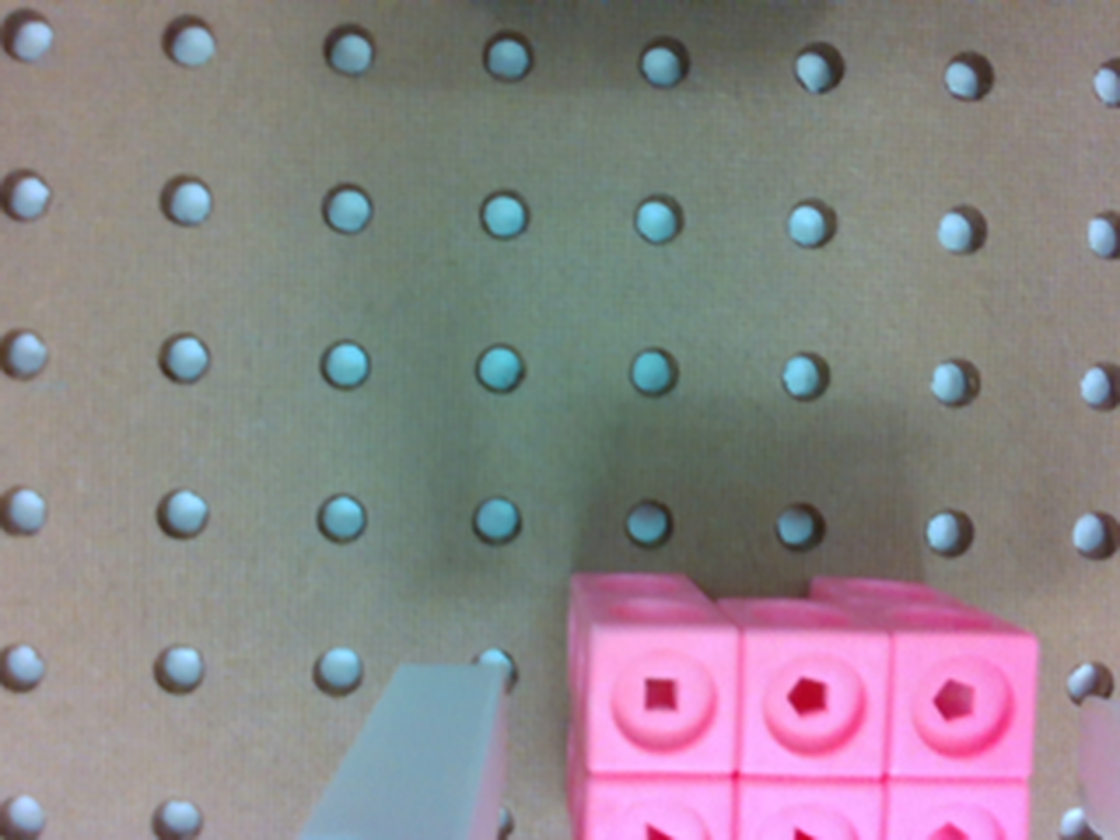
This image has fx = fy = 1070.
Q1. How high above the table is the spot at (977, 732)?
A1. 4.0 centimetres.

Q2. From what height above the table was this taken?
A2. 17.8 centimetres.

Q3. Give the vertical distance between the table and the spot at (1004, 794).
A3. 4.1 centimetres.

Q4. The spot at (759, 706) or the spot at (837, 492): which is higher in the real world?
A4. The spot at (759, 706).

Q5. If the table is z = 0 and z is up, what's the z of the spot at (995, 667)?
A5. 4.1 centimetres.

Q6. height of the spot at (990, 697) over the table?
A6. 4.0 centimetres.

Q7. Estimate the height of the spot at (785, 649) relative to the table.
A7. 4.2 centimetres.

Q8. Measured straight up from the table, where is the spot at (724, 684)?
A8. 4.2 centimetres.

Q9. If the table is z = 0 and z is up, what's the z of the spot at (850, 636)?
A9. 4.1 centimetres.

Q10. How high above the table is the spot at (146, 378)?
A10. 0.0 centimetres.

